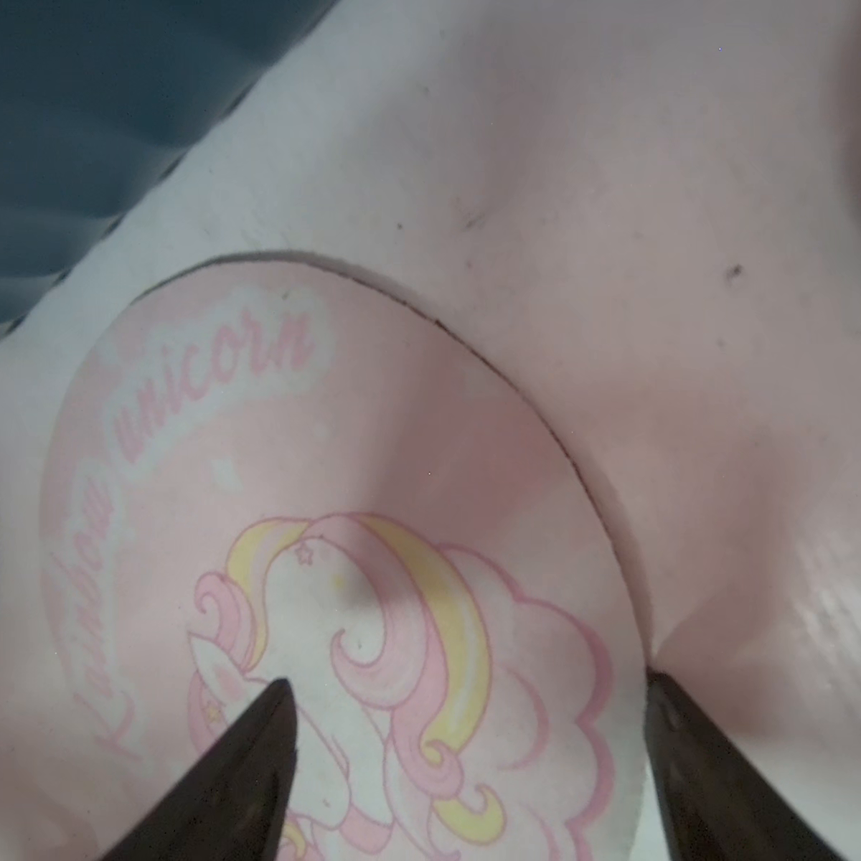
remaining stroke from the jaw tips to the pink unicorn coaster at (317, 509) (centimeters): 3
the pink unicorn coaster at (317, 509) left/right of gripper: left
